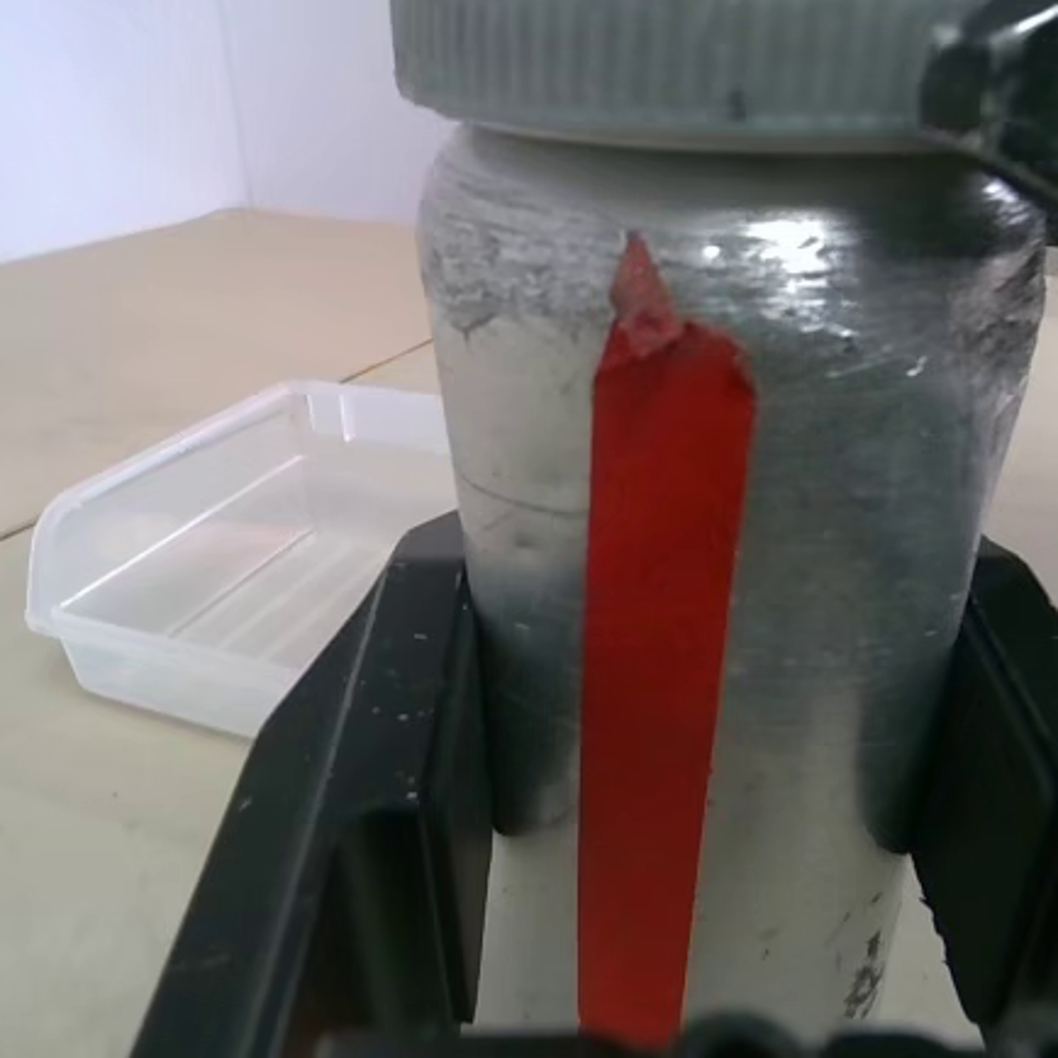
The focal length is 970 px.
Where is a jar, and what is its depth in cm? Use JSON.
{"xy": [725, 593], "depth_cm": 6.1}
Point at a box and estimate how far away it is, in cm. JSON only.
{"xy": [237, 554], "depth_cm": 26.8}
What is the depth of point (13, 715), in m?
0.218
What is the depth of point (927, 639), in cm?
6.8
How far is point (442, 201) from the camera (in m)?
0.063
